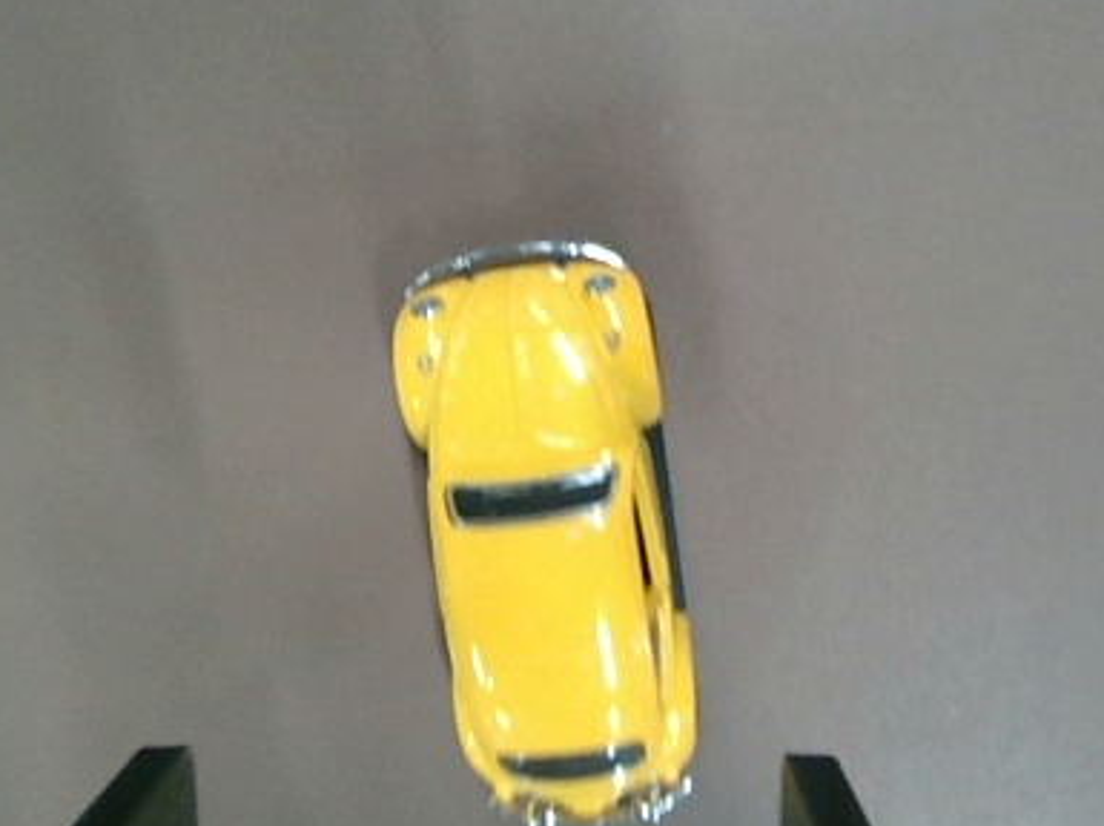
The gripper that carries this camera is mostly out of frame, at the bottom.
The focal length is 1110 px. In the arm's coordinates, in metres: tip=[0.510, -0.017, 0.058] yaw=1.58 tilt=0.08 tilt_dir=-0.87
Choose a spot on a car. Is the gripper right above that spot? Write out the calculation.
Car: pixel (543, 566)
Going straight down, the gripper lands at: (518, 698)
Offset right in the image ~ 0.005 m
Offset up in the image ~ 0.024 m
Image right, in the arm's axes = (cos(yaw), sin(yaw)) = (cos(1.58), sin(1.58)) = (-0.009, 1.000)
Image up, in the arm's axes = (-sin(yaw), cos(yaw)) = (-1.000, -0.009)
Move = offset right * image right + offset up * image up = 0.005 * (-0.009, 1.000) + 0.024 * (-1.000, -0.009) = (-0.024, 0.005) m
Goal = tip + move = (0.510, -0.017) + (-0.024, 0.005) = (0.486, -0.012) m
Length of the move = sqrt((-0.024)**2 + 0.005**2) = 0.025 m
Lined up (within 0.02 m)? 0.025 >= 0.02, so no
